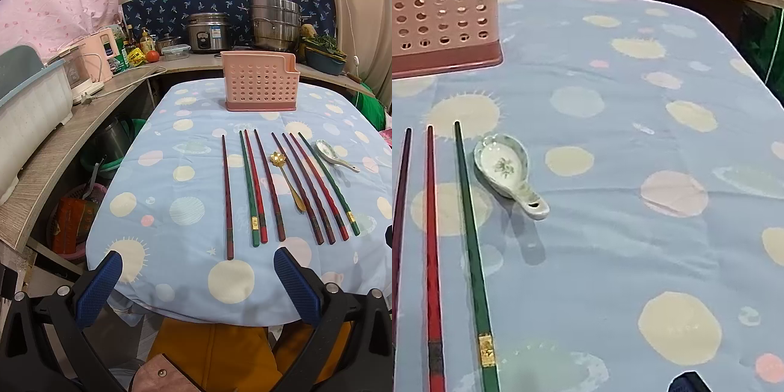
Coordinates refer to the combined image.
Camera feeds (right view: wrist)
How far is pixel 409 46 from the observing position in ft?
1.359

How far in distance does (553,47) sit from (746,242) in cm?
30.5

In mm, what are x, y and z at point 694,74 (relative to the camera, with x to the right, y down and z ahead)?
(118, -131, 482)

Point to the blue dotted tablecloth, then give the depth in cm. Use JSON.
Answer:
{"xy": [627, 244], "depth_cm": 28.5}

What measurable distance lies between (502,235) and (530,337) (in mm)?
75

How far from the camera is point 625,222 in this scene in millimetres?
299

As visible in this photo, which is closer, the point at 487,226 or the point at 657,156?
the point at 487,226

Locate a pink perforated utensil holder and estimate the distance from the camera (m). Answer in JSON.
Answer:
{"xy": [399, 1], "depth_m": 0.380}

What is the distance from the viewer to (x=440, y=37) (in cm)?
41.7

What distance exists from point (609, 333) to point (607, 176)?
0.128 m

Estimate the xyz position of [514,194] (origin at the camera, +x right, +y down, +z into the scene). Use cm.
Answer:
(-4.7, -0.1, 29.7)

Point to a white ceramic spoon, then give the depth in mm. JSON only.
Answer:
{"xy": [512, 174], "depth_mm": 322}

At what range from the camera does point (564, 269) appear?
0.265 meters

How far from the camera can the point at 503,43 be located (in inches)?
19.38

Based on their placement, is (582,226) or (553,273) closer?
(553,273)

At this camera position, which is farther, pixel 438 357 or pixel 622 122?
pixel 622 122

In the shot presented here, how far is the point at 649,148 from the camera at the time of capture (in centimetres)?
36.2

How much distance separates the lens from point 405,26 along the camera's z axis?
39.7 cm

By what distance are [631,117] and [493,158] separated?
0.130 metres

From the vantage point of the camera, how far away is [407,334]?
8.63 inches
